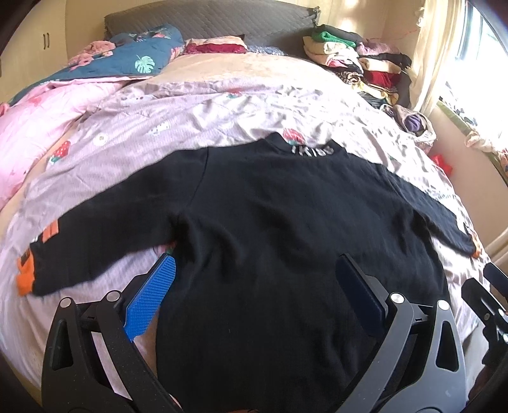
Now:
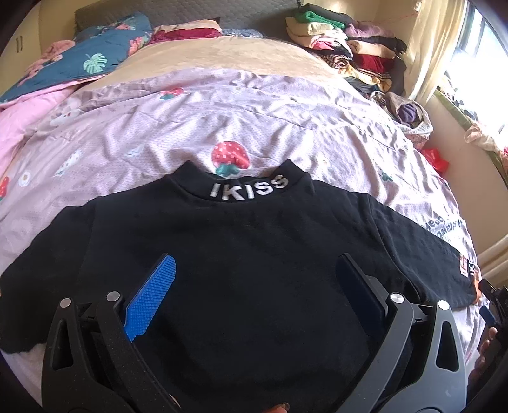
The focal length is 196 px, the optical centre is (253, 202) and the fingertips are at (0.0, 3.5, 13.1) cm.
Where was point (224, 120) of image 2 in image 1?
[282, 115]
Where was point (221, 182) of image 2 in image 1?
[296, 145]
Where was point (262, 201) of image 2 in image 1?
[321, 157]
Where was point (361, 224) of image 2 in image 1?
[379, 177]
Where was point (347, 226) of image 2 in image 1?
[370, 176]
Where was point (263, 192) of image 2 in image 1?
[321, 154]
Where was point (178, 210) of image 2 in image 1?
[274, 156]
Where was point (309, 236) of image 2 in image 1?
[350, 177]
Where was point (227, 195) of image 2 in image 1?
[302, 152]
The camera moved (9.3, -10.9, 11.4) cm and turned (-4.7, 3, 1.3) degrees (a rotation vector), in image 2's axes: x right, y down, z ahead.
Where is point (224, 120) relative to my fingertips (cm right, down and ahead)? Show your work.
Match in image 1: (282, 115)
Lens distortion: too large to triangulate
Depth ≈ 31.5 cm
Right of the camera ≈ -5.0 cm
Down from the camera ≈ -14.2 cm
From the fingertips = (right, down, depth) - fingertips = (-5.0, -14.2, 31.5) - (0.0, 3.5, 13.1) = (-5.0, -17.7, 18.4) cm
Between the fingers? no
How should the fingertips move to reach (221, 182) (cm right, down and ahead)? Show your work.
Match in image 1: (296, 145)
Lens distortion: small
Corrected for the turn = (296, 145) rotated by (4.7, -3, -1.3) degrees = (285, 127)
Shift in x = 285 - 221 = 64 px
Pixels from centre = 285 - 253 = 32 px
Depth = (focal length * move right - pixels from centre * move ahead) / shift = (196 * 9.3 - 32 * 11.4) / 64 = (1822.8 - 364.8) / 64 = 1458 / 64 = 22.8 cm
Right of the camera = (x - centre x) * depth / focal length = (221 - 253) * 22.8 / 196 = -3.7 cm
Down from the camera = (y - centre y) * depth / focal length = (182 - 202) * 22.8 / 196 = -2.3 cm
From the fingertips = (right, down, depth) - fingertips = (-3.7, -2.3, 22.8) - (0.0, 3.5, 13.1) = (-3.7, -5.8, 9.7) cm
Between the fingers? no
